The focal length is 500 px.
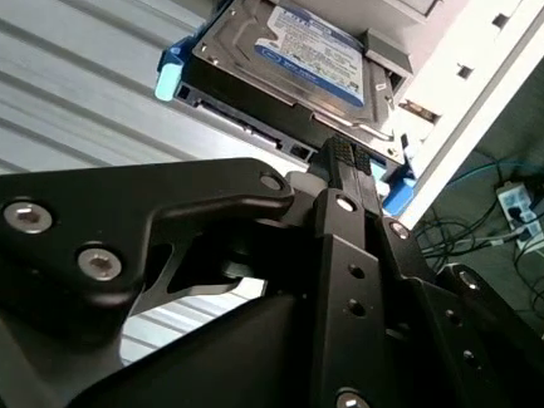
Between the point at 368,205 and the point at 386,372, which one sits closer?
the point at 386,372

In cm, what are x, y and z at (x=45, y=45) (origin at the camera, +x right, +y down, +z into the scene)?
(-16.2, -11.4, 37.0)

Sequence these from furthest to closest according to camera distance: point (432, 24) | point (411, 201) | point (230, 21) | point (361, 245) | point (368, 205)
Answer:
point (411, 201) > point (432, 24) > point (230, 21) > point (368, 205) > point (361, 245)

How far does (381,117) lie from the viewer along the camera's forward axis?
23.7cm

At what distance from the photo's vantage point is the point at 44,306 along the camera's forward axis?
0.231 feet

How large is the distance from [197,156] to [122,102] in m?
0.069

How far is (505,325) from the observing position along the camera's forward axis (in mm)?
104

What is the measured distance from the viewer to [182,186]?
0.324 ft

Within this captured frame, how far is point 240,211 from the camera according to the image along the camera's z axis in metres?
0.105

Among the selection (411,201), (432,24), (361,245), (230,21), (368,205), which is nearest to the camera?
(361,245)

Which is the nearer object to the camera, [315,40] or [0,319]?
[0,319]

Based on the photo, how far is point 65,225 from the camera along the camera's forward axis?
3.04 inches

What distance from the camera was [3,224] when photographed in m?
0.073

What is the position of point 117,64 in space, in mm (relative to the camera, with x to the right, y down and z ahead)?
(-112, -102, 371)

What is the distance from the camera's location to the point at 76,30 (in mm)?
361

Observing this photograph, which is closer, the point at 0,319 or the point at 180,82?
the point at 0,319

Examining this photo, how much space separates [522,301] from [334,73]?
150.2 cm

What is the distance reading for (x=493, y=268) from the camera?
1445mm

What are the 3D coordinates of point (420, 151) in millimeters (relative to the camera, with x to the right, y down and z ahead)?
(115, -41, 379)

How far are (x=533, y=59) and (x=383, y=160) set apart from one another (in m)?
0.191

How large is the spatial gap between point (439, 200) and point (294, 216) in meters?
1.316

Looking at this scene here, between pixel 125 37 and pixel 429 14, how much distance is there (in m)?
0.209

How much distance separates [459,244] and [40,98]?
4.188ft
